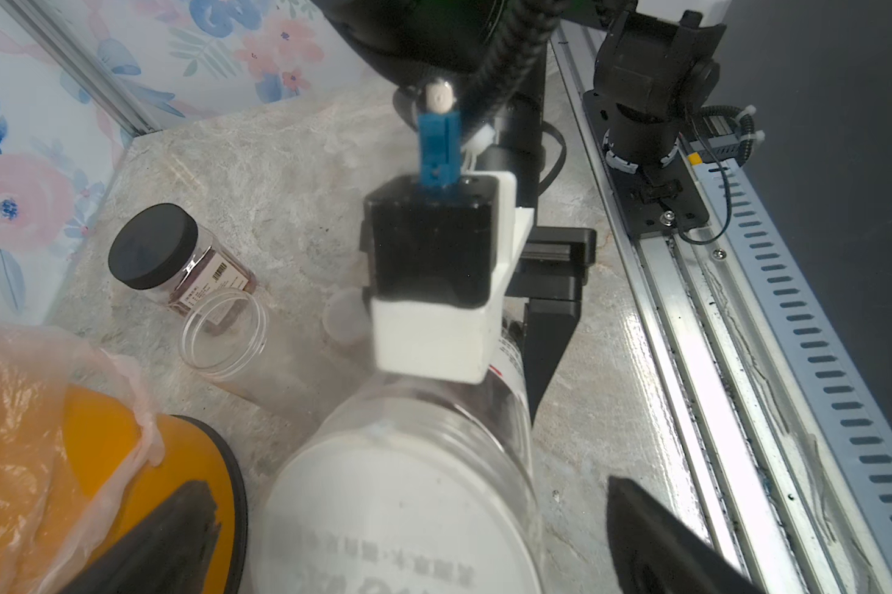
How much do the fingers need to go left or right to get in line with the black lid, in cm?
=> left by 24.5
How much does the wrist need to advance for the fingertips to be even with the black lid, in cm? Just the number.
=> 29.1
